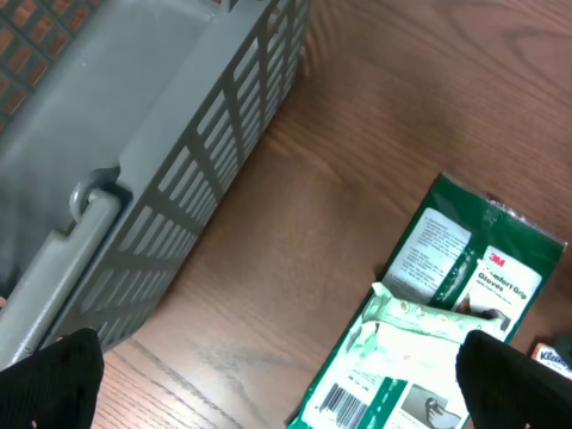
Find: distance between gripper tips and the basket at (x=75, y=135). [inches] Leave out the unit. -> 15.5
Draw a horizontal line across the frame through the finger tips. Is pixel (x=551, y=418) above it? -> no
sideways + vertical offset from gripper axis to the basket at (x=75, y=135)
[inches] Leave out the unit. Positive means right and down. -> (-8.3, 1.2)
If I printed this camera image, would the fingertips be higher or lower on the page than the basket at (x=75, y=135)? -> lower
